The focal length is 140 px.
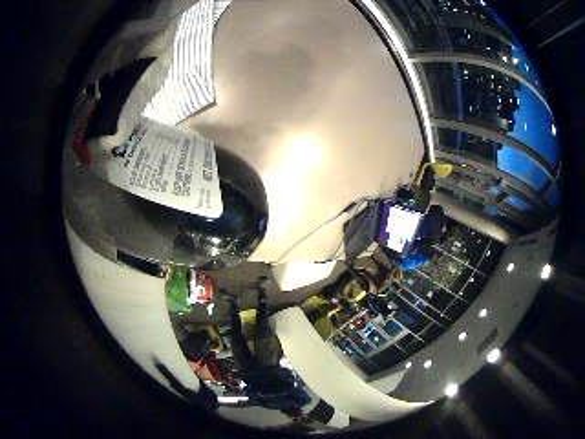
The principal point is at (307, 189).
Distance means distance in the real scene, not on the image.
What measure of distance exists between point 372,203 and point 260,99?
596 millimetres

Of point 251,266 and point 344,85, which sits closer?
point 344,85

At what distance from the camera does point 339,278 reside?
2.505 metres

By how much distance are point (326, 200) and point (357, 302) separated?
4417mm

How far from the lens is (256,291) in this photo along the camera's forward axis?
138.2 centimetres

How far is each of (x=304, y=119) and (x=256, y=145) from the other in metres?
0.133

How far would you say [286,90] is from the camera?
276 millimetres

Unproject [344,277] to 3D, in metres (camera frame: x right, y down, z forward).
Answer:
(0.719, 1.985, 2.520)

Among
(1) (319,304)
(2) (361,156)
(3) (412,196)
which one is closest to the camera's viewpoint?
(2) (361,156)

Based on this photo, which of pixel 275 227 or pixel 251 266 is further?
pixel 251 266

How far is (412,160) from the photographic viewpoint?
2.655ft

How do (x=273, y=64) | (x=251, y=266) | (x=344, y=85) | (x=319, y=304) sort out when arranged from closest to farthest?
(x=273, y=64) < (x=344, y=85) < (x=251, y=266) < (x=319, y=304)

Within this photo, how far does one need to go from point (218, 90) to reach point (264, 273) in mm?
1681

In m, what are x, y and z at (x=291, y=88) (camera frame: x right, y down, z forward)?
(-0.044, -0.220, 0.280)

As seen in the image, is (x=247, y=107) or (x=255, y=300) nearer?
(x=247, y=107)

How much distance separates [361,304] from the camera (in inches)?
117.98

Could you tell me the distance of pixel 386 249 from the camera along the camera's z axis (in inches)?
58.09

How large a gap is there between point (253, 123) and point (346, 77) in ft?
1.012

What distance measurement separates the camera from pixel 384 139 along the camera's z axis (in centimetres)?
54.1

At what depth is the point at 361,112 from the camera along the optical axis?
418mm

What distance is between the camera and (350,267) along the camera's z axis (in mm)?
1606

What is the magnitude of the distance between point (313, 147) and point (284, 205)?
0.178 meters

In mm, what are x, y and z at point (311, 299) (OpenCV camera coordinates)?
(20, 2227, 2154)
